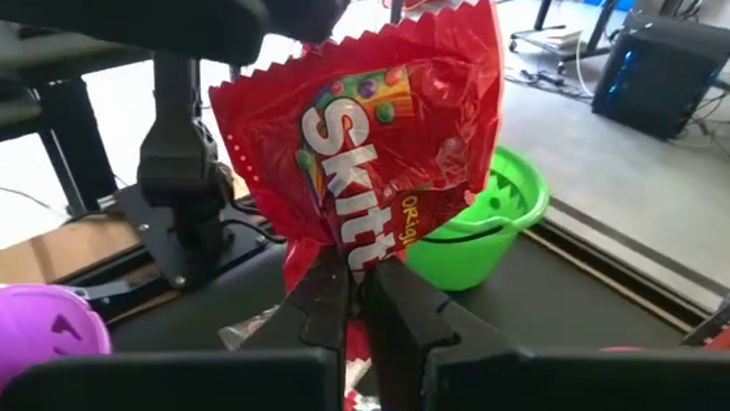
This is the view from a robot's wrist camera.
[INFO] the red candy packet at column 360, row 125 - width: 6.0 cm
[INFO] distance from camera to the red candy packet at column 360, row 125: 9.1 cm
